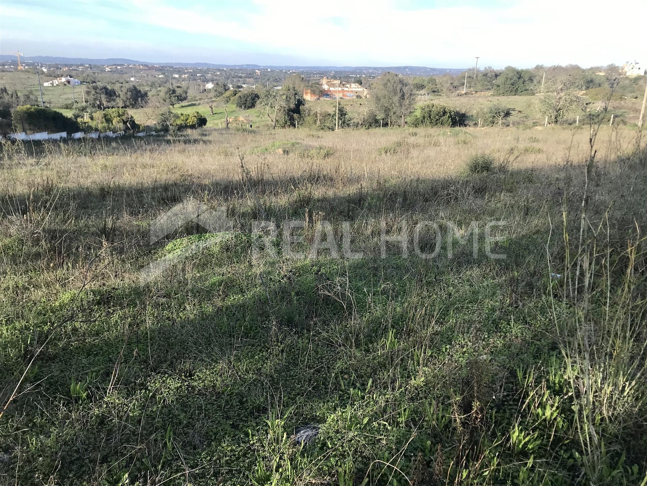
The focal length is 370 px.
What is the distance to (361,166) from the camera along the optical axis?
8602 mm

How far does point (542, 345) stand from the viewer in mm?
2504

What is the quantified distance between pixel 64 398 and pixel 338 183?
212 inches

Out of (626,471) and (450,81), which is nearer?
(626,471)

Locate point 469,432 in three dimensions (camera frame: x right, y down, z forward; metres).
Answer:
(0.71, 0.92, 1.81)

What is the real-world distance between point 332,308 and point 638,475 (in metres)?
1.93

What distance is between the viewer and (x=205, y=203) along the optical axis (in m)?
5.44

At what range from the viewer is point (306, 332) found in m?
2.64

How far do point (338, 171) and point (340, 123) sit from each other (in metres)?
26.8

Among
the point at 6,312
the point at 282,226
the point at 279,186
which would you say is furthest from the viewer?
the point at 279,186

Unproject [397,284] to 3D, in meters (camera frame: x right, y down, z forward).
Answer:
(0.64, 0.36, 3.25)

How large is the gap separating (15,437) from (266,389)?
120 cm

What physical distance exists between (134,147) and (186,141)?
11.4ft

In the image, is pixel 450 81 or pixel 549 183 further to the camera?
pixel 450 81

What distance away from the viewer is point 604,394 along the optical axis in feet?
6.18

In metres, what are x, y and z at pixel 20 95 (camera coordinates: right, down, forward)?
(-26.91, -13.07, 33.06)

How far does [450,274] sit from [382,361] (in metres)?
1.35

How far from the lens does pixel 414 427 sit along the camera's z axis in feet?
6.34

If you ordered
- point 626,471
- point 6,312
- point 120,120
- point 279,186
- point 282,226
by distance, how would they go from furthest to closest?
1. point 120,120
2. point 279,186
3. point 282,226
4. point 6,312
5. point 626,471

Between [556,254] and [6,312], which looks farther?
[556,254]

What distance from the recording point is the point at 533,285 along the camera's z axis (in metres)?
3.20

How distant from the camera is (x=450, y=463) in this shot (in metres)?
1.72

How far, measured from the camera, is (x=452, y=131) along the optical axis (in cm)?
1780
